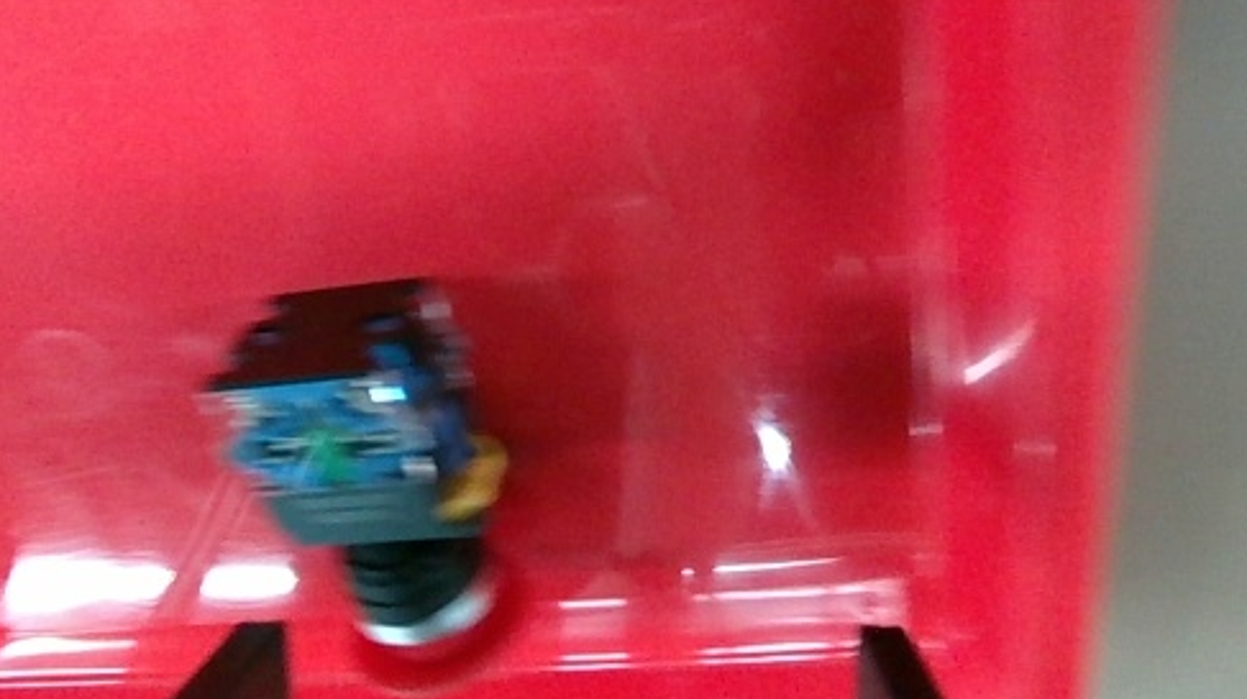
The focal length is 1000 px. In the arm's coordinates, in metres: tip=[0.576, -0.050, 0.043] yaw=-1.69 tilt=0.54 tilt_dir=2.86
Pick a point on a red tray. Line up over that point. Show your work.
Red tray: pixel (690, 6)
Where the gripper would land: (609, 436)
Error right in the image ≈ 0.015 m
Error up in the image ≈ 0.090 m
Image right, in the arm's axes = (cos(yaw), sin(yaw)) = (cos(-1.69), sin(-1.69)) = (-0.119, -0.993)
Image up, in the arm's axes = (-sin(yaw), cos(yaw)) = (0.993, -0.119)
Move = error right × image right + error up × image up = 0.015 × (-0.119, -0.993) + 0.090 × (0.993, -0.119) = (0.088, -0.026) m
New position = tip + move = (0.576, -0.050) + (0.088, -0.026) = (0.664, -0.076) m
Distance to move = √(0.088² + (-0.026)²) = 0.092 m
Lined up before moving (within 0.02 m)? 0.092 ≥ 0.02, so no
